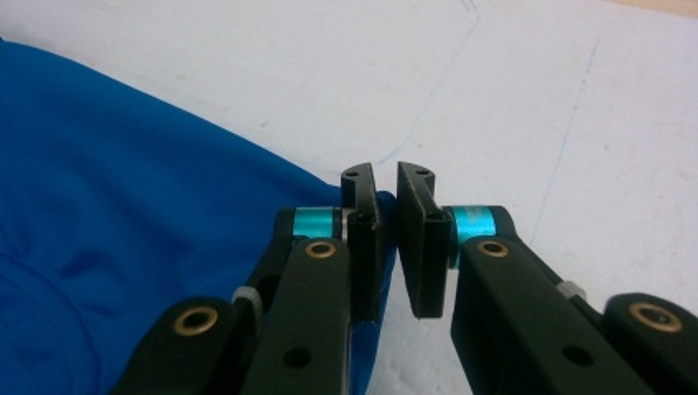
For point (389, 88) and point (330, 18), whose distance to the camera is larger? Reply in plain English.

Point (330, 18) is the farther one.

So which is further, point (619, 20) or point (127, 293)? Reply in plain English.

That would be point (619, 20).

I need the actual distance from point (619, 20) to point (613, 96), not the on-screen one. Reply in plain English.

Straight line: 7.1 centimetres.

Please tell me the depth of point (613, 96) as seen from the camera. Reply in plain English.

The camera is 19.0 centimetres from point (613, 96).

From where this photo was taken, how far away is point (84, 219)? Reply in plain English.

16.5 centimetres from the camera.

